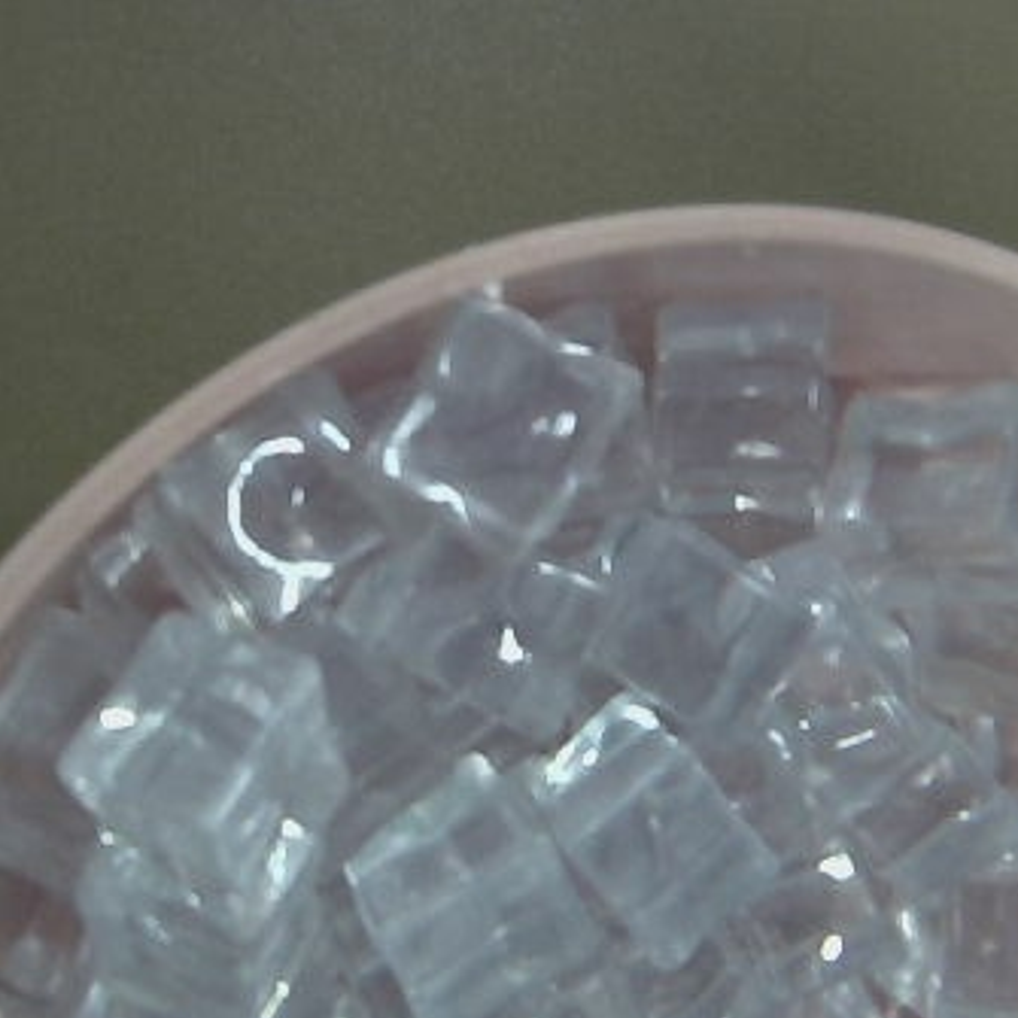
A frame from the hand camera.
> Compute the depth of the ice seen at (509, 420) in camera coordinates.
It's about 19.5 centimetres away.
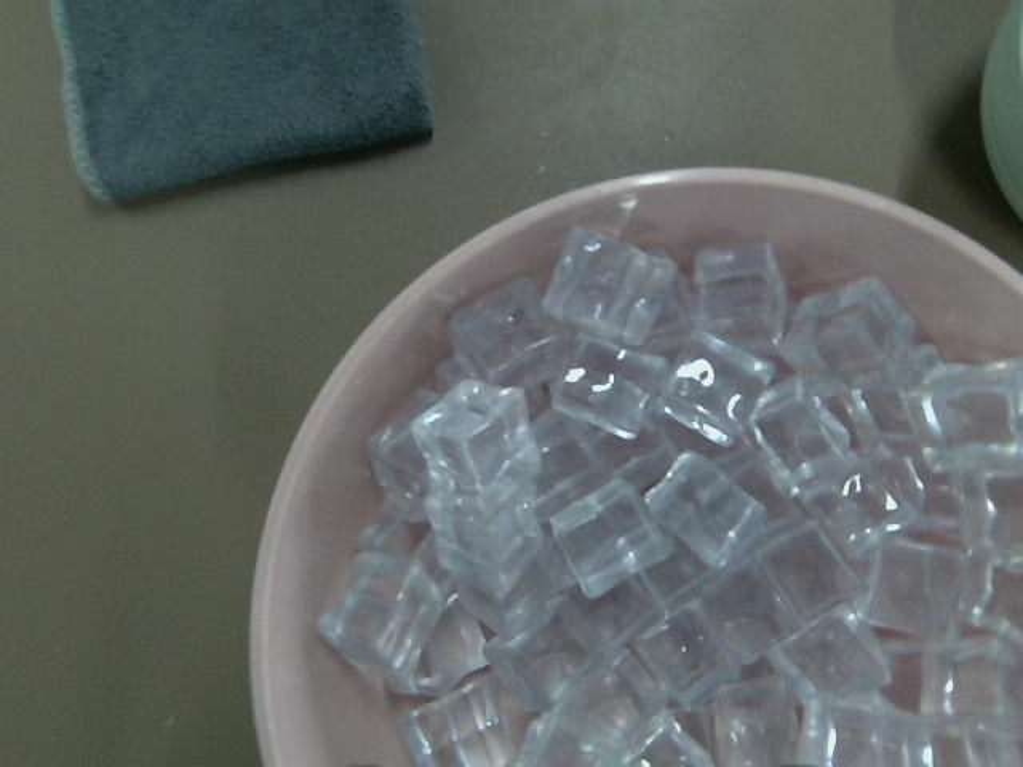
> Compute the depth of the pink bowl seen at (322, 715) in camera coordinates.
It's about 17.0 centimetres away.
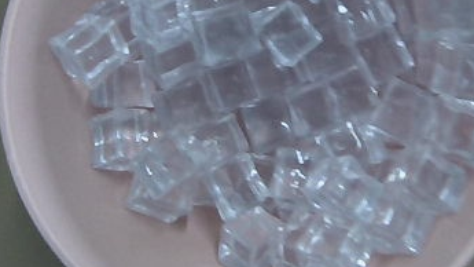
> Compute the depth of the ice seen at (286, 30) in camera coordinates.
It's about 27.6 centimetres away.
